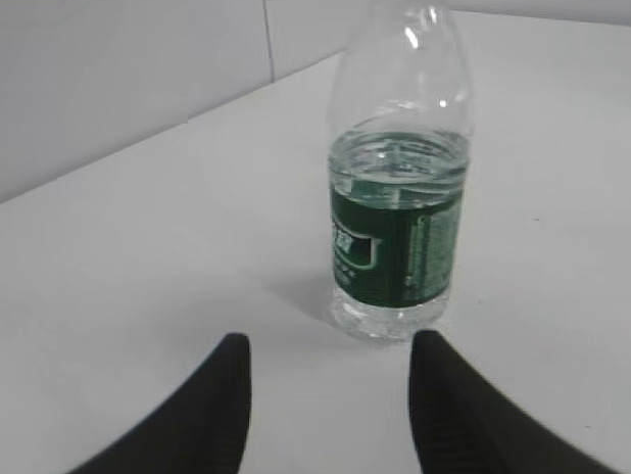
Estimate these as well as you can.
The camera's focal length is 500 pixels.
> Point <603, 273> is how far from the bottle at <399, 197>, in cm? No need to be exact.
14
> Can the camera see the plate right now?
Nope.
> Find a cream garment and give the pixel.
Not in this picture.
